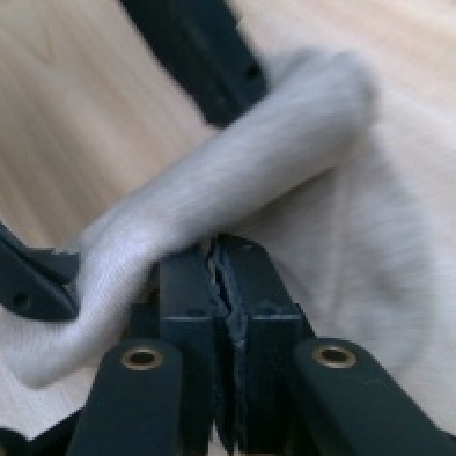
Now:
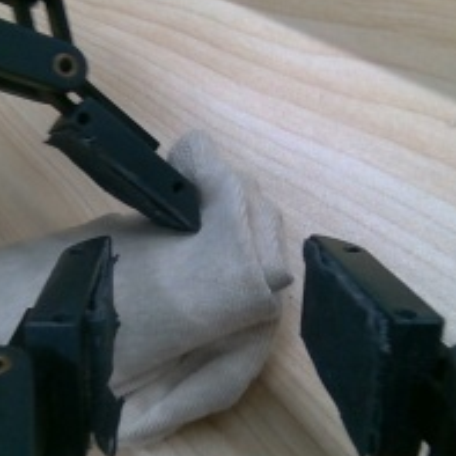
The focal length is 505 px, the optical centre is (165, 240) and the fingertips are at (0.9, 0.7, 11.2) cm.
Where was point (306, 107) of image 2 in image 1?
[427, 64]
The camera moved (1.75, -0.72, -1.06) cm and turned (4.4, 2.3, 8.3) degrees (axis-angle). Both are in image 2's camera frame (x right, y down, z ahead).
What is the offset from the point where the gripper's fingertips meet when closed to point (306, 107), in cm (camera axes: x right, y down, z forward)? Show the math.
Match in image 1: (427, 64)
Lens distortion: small
With the camera's turn undone = (427, 64) rotated by (-4.4, -2.3, -8.3) degrees = (372, 76)
Shift in x = 372 − 306 = 66 px
Pixels from centre = 372 − 165 = 207 px
Depth = (focal length × move right − pixels from centre × move ahead) / shift = (505 × 1.75 − 207 × (-1.06)) / 66 = (883.75 − (-219.42)) / 66 = 1103.17 / 66 = 16.7 cm
Right of the camera = (x − centre x) × depth / focal length = (306 − 165) × 16.7 / 505 = 4.7 cm
Down from the camera = (y − centre y) × depth / focal length = (107 − 240) × 16.7 / 505 = -4.4 cm
Offset = (right, down, depth) − fingertips = (4.7, -4.4, 16.7) − (0.9, 0.7, 11.2) = (3.8, -5.1, 5.5) cm
Is that point where the fingertips would close? no
